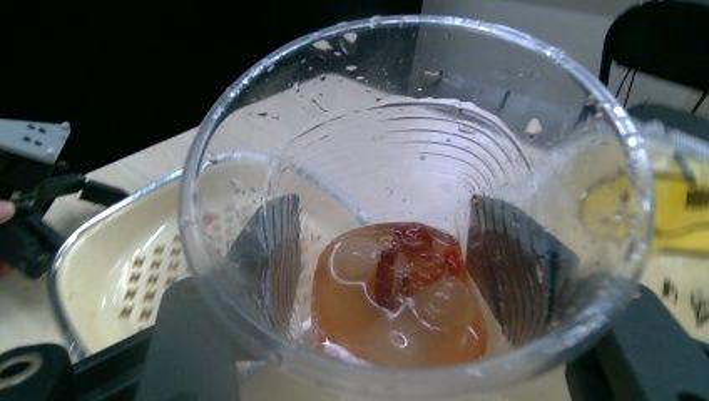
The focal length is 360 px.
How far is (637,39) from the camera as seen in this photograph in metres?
0.782

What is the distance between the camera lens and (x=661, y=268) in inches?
9.78

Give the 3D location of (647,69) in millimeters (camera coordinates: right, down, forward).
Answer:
(651, -290, 799)

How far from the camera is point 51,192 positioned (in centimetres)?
32.5

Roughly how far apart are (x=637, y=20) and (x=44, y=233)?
3.464 feet

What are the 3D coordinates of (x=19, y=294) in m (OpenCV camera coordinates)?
(-0.304, 0.086, 0.328)

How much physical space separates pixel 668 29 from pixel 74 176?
103.1 cm

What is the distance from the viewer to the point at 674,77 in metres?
0.766

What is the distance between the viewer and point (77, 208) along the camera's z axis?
379 millimetres

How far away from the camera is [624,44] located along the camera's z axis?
2.651 feet

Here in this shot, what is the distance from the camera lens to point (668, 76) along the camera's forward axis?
77.3cm

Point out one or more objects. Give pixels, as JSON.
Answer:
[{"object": "clear plastic cup", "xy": [413, 208]}]

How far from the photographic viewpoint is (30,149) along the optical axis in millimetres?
293
